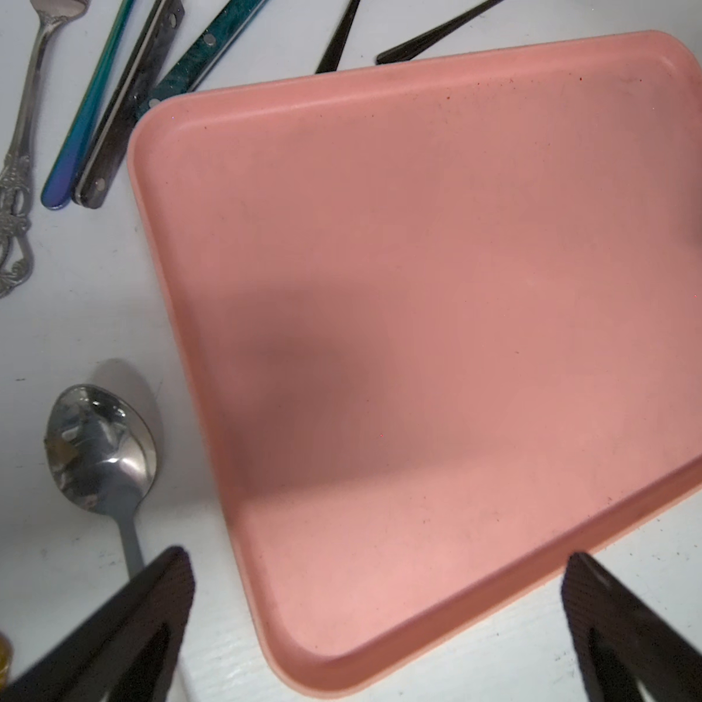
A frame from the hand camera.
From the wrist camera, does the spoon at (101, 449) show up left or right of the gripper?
left
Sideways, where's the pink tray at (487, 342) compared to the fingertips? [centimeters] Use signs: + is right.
5.9
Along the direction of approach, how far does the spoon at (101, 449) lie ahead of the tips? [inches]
2.5
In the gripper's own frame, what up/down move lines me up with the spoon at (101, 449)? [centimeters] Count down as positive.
2.1
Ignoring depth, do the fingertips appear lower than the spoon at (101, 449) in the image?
yes
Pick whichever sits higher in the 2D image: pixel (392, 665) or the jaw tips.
the jaw tips
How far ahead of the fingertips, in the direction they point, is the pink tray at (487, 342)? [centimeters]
13.3
